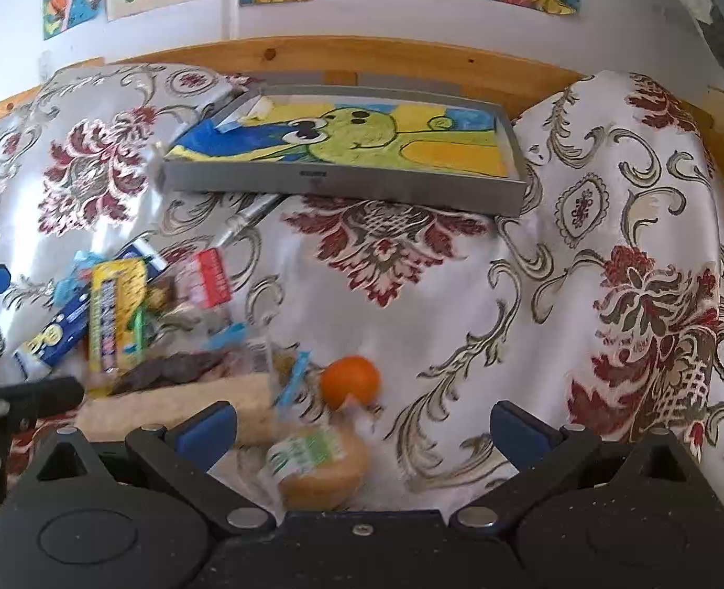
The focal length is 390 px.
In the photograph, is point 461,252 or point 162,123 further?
point 162,123

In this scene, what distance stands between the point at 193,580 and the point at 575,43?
683mm

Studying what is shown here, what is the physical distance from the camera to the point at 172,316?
0.275 m

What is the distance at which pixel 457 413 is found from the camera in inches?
8.86

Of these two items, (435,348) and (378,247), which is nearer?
(435,348)

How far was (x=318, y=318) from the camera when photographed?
11.21 inches

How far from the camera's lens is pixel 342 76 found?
0.498 meters

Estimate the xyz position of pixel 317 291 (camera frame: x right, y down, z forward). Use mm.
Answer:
(-33, -2, 295)

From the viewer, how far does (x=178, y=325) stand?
0.279 metres

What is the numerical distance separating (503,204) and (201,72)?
1.479 feet

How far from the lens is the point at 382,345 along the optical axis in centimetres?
26.7

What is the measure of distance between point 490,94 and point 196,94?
0.395m

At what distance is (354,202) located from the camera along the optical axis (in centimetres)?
34.2

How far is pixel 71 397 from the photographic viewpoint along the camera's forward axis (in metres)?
0.131

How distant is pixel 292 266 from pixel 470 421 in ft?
0.580

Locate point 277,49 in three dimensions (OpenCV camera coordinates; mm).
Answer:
(-124, -360, 483)

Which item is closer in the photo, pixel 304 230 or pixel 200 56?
pixel 304 230

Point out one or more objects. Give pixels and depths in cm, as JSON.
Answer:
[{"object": "floral satin cloth", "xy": [464, 316], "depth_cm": 26.7}, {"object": "cartoon-drawing floor", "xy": [353, 139], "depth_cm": 44.0}, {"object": "small orange fruit", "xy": [350, 383], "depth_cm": 23.0}, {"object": "round wrapped bun", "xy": [322, 471], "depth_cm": 17.0}]
